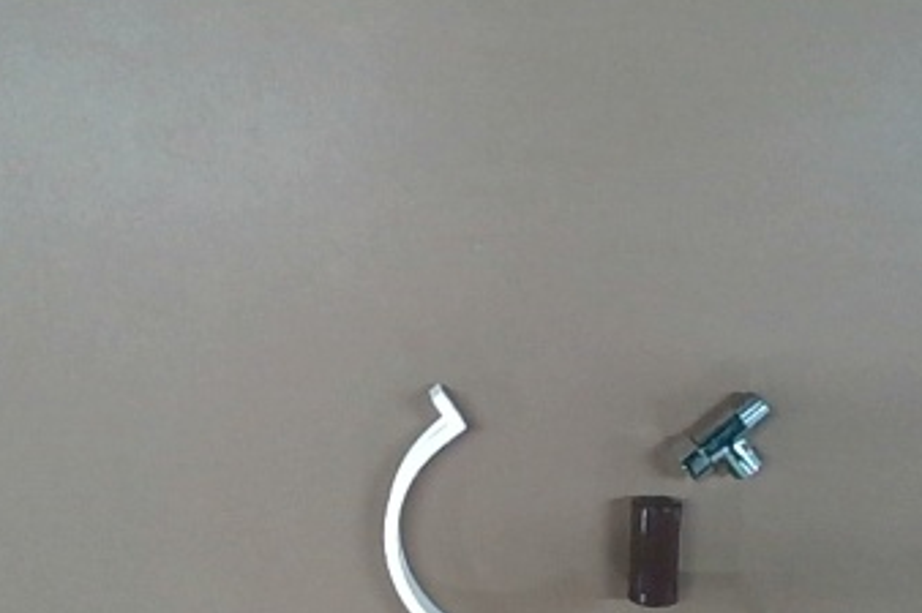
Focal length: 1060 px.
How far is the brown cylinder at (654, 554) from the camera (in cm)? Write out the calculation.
True size ≈ 6.4 cm
Endpoints: (654, 497), (654, 606)
Size in pixels = 606 - 497 = 109 px
Depth = focal length × true size / size in pixels = 1060 × 6.4 / 109 = 62.2 cm
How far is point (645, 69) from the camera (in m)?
0.582
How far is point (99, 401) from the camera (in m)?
0.630
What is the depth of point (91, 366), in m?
0.626
